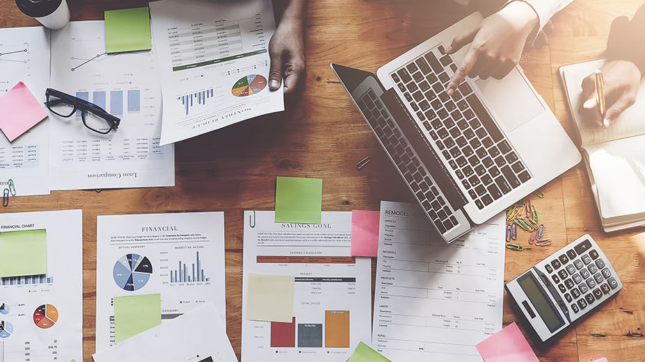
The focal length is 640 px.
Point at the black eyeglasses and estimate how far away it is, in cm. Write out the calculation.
Position in the image: (85, 109)
Edge pixels: (46, 96), (117, 127)
Size in the image = sqrt((117 - 46)^2 + (127 - 96)^2) = 77 px
Actual size: about 13.2 cm
Depth = focal length * actual size / size in the image = 640 * 13.2 / 77 = 109.7 cm
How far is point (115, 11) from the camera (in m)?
1.085
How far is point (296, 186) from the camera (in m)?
1.061
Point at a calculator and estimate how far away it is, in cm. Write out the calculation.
Position in the image: (564, 287)
Edge pixels: (522, 314), (607, 259)
Size in the image = sqrt((607 - 522)^2 + (314 - 259)^2) = 101 px
Actual size: about 16.6 cm
Depth = focal length * actual size / size in the image = 640 * 16.6 / 101 = 105.2 cm
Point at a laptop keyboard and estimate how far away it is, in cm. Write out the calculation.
Position in the image: (460, 128)
Edge pixels: (413, 61), (506, 193)
Size in the image = sqrt((506 - 413)^2 + (193 - 61)^2) = 161 px
Actual size: about 26.2 cm
Depth = focal length * actual size / size in the image = 640 * 26.2 / 161 = 104.1 cm
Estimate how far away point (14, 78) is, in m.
1.080
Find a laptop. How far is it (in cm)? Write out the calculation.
Position in the image: (460, 132)
Edge pixels: (333, 63), (543, 184)
Size in the image = sqrt((543 - 333)^2 + (184 - 63)^2) = 242 px
Actual size: about 39.5 cm
Depth = focal length * actual size / size in the image = 640 * 39.5 / 242 = 104.5 cm
